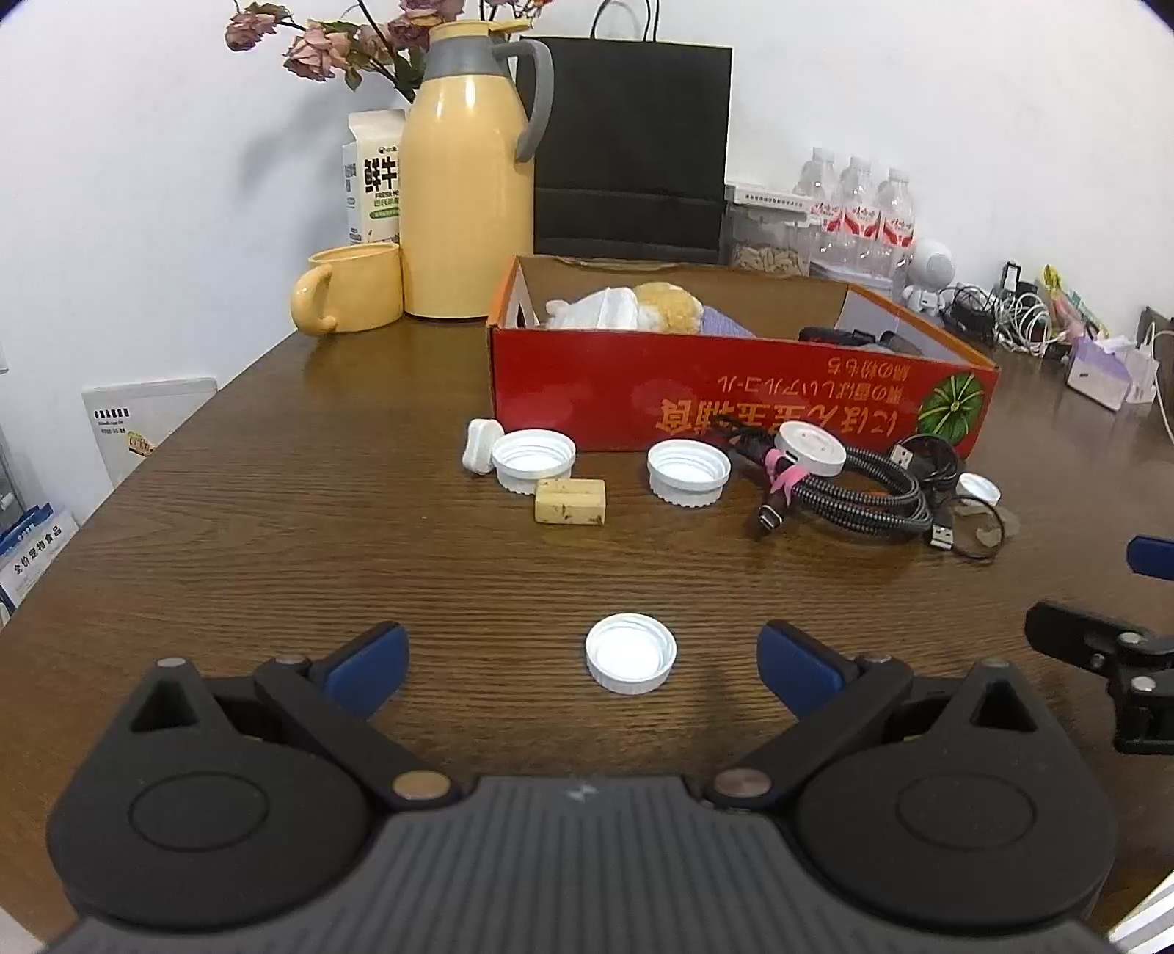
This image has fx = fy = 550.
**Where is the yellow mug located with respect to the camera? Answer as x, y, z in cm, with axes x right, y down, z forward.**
(-21.9, -18.9, 46.4)

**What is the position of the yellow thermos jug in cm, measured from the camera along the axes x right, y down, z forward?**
(-10.9, -27.0, 44.8)

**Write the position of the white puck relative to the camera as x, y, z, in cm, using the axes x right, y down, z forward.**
(11.9, -2.2, 26.9)

